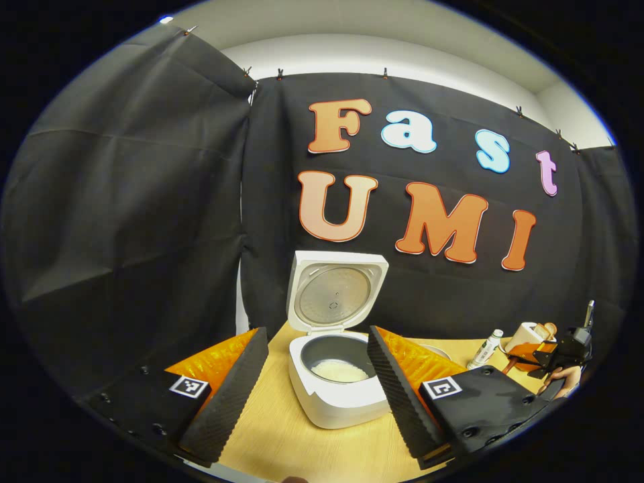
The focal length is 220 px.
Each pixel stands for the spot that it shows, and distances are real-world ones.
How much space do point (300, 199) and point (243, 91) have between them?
0.713m

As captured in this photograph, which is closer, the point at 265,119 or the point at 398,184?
the point at 398,184

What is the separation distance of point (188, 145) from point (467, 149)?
3.523ft

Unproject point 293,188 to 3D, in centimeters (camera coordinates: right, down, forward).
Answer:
(-12.3, -26.3, 89.9)

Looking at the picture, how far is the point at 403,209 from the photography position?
0.775 metres

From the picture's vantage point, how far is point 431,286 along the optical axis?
0.779 meters

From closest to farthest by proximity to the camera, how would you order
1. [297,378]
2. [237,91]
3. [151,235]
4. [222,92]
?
1. [297,378]
2. [151,235]
3. [222,92]
4. [237,91]

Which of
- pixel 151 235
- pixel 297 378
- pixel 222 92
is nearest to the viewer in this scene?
pixel 297 378

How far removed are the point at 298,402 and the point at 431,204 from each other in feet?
2.809

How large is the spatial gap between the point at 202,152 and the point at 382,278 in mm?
760

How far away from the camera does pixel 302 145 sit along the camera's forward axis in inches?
33.39

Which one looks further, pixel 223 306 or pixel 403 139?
pixel 223 306

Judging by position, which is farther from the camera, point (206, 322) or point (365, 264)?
point (206, 322)

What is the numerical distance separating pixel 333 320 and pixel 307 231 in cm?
47.9

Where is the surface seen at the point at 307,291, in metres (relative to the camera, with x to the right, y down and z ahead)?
(-0.032, 0.126, 0.462)

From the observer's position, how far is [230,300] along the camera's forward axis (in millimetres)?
915

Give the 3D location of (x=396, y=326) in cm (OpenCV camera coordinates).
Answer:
(33.2, 42.4, 83.7)

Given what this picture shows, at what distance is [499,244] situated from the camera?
676mm

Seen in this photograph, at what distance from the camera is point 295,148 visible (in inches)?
33.90

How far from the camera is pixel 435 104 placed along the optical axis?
2.202ft

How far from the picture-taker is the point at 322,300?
490 mm

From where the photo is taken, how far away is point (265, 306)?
39.53 inches

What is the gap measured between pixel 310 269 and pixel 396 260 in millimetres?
488
